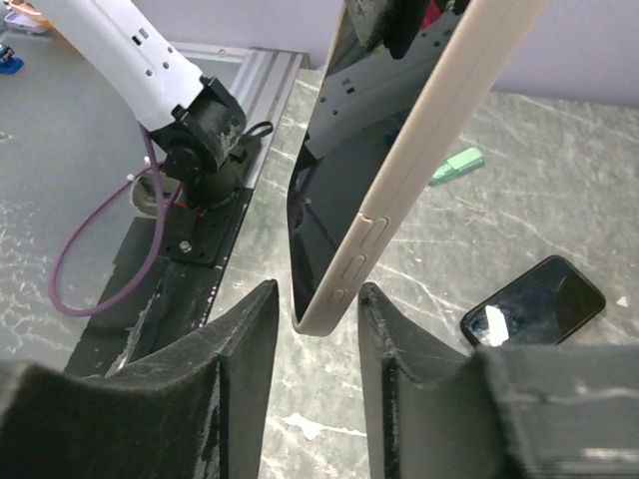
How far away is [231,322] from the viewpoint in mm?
106

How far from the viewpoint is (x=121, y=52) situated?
0.37 m

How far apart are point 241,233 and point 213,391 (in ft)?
1.47

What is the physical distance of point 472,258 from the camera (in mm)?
487

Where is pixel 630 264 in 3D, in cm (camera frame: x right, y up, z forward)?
(35.4, -2.9, 47.6)

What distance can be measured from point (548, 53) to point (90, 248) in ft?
2.14

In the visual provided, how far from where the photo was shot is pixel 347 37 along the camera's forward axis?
0.13 m

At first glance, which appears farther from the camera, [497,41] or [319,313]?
[319,313]

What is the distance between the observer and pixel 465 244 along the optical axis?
1.631 feet

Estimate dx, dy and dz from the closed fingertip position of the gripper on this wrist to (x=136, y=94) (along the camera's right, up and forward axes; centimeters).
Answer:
(-16.4, 14.8, 24.2)

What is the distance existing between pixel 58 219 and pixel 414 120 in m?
0.56

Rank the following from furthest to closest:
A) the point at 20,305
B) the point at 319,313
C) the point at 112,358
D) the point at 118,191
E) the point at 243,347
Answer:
the point at 118,191, the point at 20,305, the point at 112,358, the point at 319,313, the point at 243,347

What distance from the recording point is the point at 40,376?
3.8 centimetres

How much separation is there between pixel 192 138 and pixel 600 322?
0.45m

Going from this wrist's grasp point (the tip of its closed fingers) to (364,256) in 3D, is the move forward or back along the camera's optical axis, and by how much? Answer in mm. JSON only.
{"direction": "back", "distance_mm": 38}

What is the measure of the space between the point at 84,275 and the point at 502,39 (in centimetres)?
51.6

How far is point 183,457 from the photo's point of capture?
0.207 ft

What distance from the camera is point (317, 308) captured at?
131 millimetres

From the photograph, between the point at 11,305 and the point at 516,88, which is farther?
the point at 516,88

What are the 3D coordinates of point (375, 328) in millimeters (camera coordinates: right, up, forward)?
(13, -21, 101)

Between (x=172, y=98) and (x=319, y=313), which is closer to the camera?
(x=319, y=313)

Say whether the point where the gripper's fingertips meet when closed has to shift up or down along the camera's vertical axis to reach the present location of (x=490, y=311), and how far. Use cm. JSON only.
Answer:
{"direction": "down", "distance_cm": 5.7}

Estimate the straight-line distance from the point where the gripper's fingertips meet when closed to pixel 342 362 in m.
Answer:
0.30

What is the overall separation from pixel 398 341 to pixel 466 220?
457 mm

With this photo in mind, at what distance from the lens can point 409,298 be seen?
464mm

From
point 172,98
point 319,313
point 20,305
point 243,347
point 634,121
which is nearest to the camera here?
point 243,347

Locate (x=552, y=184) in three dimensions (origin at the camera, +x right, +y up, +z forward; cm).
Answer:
(29.8, 7.1, 54.0)
